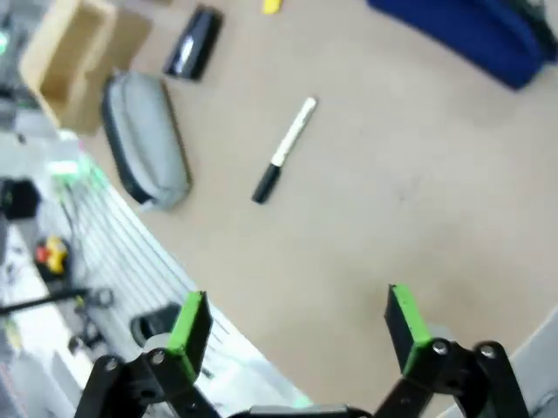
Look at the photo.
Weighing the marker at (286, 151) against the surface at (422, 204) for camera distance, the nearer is the surface at (422, 204).
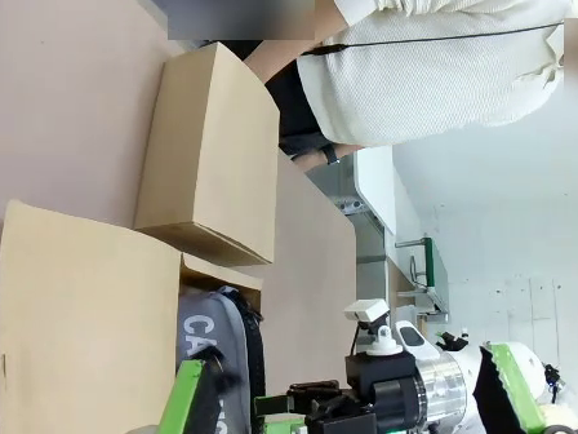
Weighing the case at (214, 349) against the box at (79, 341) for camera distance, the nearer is the box.
